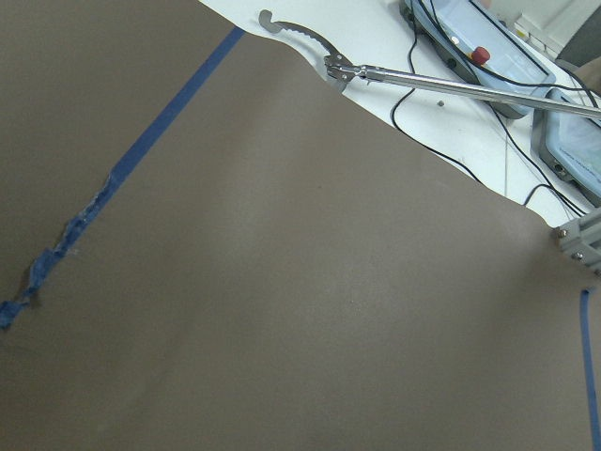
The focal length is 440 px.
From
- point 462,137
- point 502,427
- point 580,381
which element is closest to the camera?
point 502,427

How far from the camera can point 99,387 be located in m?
0.21

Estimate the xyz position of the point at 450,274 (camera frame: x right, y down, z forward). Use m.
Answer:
(0.121, 0.038, 0.354)

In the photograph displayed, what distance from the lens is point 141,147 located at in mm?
285

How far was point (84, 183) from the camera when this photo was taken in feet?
0.84

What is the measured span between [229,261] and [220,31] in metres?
0.22

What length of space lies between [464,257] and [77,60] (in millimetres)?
331

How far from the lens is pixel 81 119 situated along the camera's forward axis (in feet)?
0.90

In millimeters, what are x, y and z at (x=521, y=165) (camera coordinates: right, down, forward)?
(353, -100, 698)

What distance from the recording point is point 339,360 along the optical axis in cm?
27.3

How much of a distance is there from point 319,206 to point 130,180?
134 mm

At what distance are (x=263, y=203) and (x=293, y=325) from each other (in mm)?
88

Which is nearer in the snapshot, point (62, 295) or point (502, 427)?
point (62, 295)

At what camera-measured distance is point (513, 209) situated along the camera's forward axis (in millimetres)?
437

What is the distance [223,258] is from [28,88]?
0.525 feet

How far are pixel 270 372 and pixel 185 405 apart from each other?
5.1cm

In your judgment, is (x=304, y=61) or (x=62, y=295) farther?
(x=304, y=61)

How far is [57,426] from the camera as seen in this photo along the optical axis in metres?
0.20

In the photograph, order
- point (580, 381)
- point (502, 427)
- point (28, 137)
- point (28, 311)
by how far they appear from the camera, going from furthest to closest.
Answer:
1. point (580, 381)
2. point (502, 427)
3. point (28, 137)
4. point (28, 311)

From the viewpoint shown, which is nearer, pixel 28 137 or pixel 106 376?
pixel 106 376

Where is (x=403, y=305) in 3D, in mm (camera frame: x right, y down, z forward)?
(74, 56, 317)

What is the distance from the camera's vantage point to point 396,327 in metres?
0.30

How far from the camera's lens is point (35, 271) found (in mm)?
223
